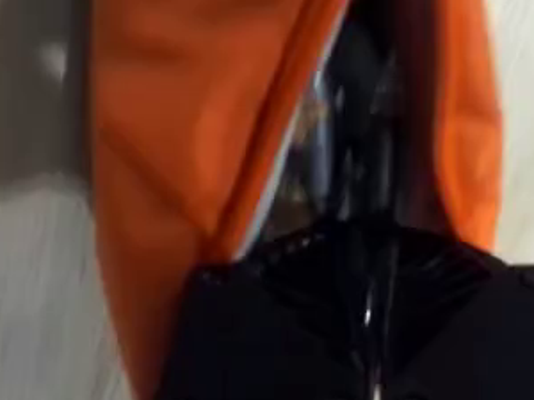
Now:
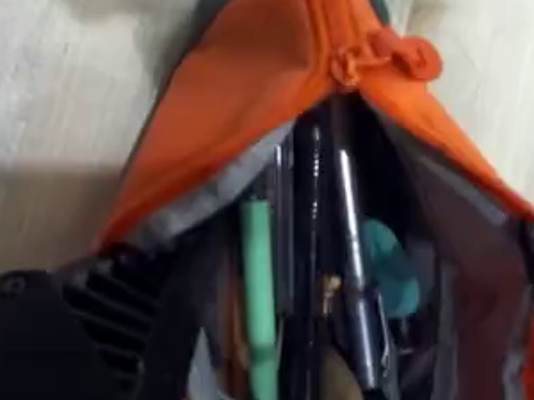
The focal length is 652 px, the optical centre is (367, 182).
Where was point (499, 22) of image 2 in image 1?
out of view
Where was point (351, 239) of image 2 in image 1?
moved
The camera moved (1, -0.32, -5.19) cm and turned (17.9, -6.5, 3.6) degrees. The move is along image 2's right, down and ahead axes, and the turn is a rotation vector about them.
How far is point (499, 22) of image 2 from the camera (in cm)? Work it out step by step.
Same point in image 1: out of view, so can't triangulate
Depth ~ 32.5 cm
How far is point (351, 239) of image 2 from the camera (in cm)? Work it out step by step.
Same point in image 1: it moved, so can't triangulate
Depth ~ 24.5 cm
